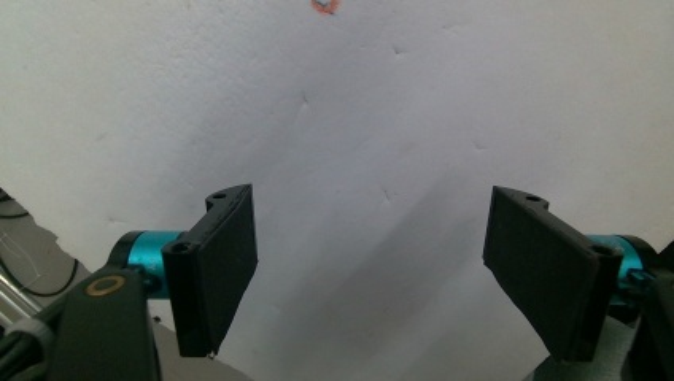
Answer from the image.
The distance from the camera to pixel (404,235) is 13.1 centimeters.
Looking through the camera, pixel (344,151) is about 13.0 centimeters away.
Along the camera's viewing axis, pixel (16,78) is 13.9 centimeters out.
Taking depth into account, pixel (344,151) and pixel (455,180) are 4.2 centimeters apart.
